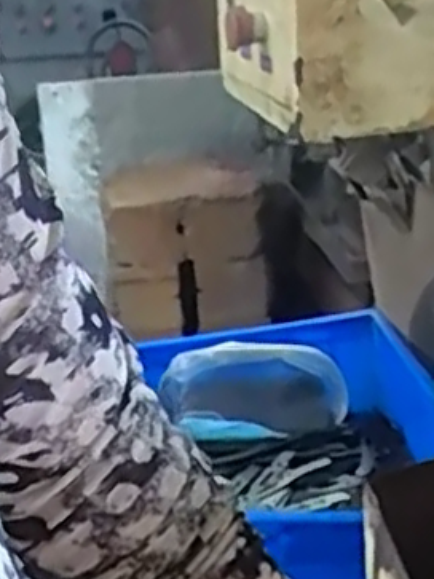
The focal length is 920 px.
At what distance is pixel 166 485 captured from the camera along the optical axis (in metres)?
0.29

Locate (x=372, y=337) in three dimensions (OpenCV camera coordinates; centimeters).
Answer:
(18.1, 5.6, 106.8)

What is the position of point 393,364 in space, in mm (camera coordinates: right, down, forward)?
(193, 82, 1004)

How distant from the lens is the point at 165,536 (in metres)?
0.28

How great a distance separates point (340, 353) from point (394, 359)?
0.13 metres

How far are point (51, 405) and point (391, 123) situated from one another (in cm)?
57.2

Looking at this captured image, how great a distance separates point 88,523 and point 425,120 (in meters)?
0.58

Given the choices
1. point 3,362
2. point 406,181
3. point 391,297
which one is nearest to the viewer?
point 3,362

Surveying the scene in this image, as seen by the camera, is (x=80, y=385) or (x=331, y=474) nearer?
(x=80, y=385)

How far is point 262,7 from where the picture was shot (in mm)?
802

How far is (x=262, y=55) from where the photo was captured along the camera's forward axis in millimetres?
834

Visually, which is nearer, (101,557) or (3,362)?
(3,362)

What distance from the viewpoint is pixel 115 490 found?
0.893 ft

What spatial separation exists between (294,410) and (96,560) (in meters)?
0.80

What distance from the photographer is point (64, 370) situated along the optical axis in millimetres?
252

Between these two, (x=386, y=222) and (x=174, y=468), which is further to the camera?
(x=386, y=222)

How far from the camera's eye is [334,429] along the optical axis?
1.03 meters

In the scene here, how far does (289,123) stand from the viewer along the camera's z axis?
0.78m

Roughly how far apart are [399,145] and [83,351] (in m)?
0.68

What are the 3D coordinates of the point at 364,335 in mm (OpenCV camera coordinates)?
(175, 54, 1083)

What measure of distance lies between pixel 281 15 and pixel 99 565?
1.894 ft

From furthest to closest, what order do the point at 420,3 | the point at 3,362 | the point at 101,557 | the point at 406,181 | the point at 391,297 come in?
1. the point at 391,297
2. the point at 406,181
3. the point at 420,3
4. the point at 101,557
5. the point at 3,362

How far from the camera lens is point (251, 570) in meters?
0.30
